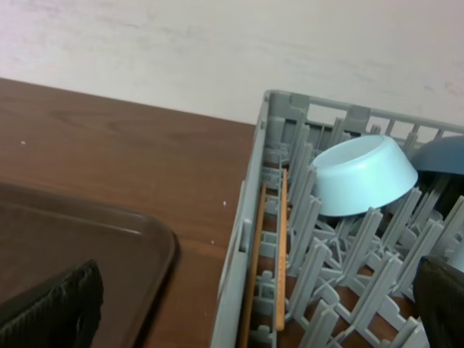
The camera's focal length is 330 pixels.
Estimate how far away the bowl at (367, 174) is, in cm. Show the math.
True size ≈ 9.7 cm
Edges: (315, 190), (406, 159)
Size in the image = sqrt((406 - 315)^2 + (190 - 159)^2) = 96 px
Distance = focal length * true size / size in the image = 330 * 9.7 / 96 = 33.3 cm
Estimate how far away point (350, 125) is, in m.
0.513
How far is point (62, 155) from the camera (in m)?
0.428
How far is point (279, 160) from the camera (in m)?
0.487
